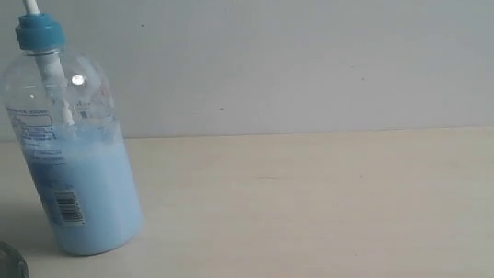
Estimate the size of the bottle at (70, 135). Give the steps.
Actual span ≈ 22.3 cm
Endpoints: (30, 14), (108, 250)
Span in the image = √((108 - 30)² + (250 - 14)²) = 249 px
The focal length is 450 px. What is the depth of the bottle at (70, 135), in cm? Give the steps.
Depth = focal length × actual span / span in the image = 450 × 22.3 / 249 = 40.3 cm
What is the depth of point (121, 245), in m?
0.470
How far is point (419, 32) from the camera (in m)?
0.618
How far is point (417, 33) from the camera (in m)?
0.619
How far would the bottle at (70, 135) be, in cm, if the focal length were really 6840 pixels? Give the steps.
Depth = focal length × actual span / span in the image = 6840 × 22.3 / 249 = 612.6 cm
